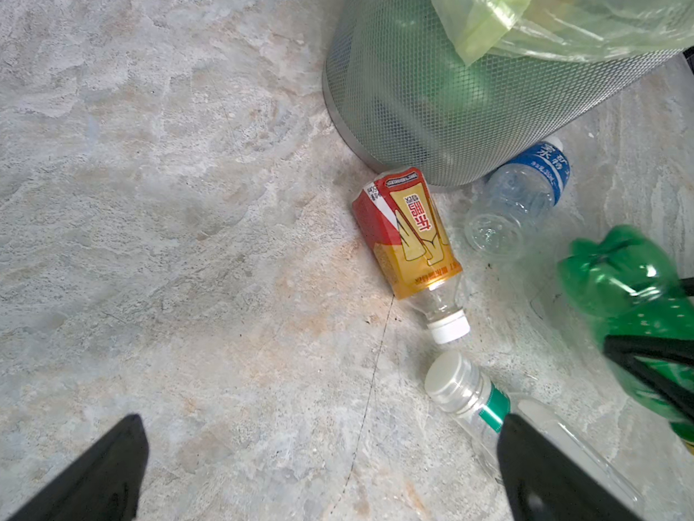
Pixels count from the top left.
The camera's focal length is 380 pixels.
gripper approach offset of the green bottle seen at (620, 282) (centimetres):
13
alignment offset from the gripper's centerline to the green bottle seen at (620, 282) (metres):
right: 0.20 and down: 0.06
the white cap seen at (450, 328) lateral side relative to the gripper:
right
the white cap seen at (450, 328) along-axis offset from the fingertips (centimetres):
16
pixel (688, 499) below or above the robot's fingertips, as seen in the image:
below
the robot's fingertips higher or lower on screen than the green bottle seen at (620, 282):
lower
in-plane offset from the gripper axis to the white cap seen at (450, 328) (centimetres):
right: 10 and down: 12
